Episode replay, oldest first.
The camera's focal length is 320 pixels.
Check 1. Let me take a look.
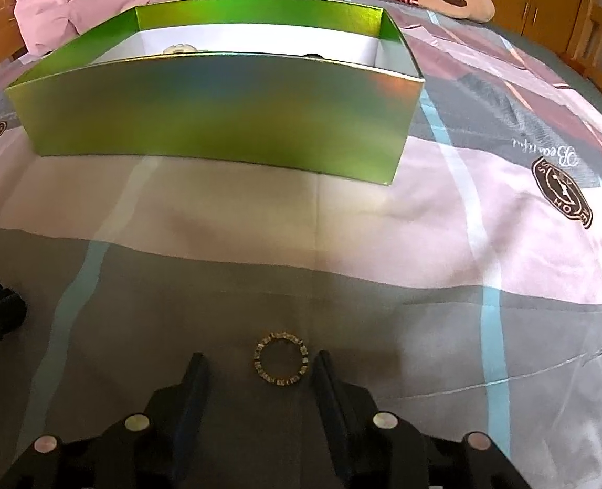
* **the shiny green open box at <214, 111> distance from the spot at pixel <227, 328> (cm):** 11.7
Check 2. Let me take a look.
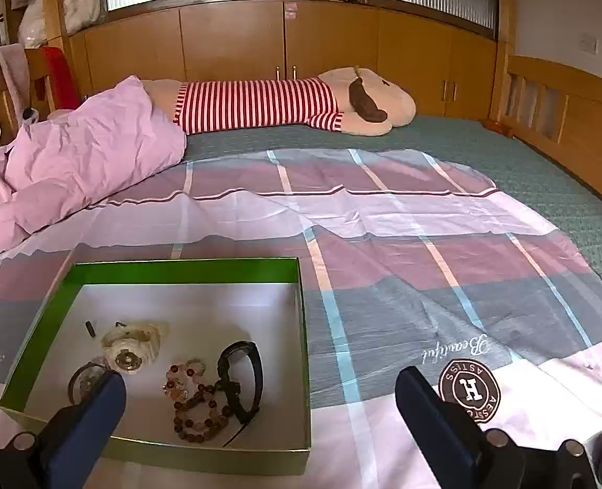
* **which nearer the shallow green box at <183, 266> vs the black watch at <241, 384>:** black watch
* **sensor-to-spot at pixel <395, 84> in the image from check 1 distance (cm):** 13.9
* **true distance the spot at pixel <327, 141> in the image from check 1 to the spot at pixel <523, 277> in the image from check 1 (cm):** 14.2
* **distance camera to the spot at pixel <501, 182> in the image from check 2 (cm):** 78.0
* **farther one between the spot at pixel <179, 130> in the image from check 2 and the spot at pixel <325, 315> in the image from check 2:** spot at pixel <179, 130> in the image from check 2
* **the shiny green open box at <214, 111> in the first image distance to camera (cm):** 16.6
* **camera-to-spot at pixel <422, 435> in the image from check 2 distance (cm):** 8.4
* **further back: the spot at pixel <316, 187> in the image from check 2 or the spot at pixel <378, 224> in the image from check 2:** spot at pixel <316, 187> in the image from check 2
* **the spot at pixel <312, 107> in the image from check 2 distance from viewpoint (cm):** 100.3
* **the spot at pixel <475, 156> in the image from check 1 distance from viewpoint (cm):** 22.9
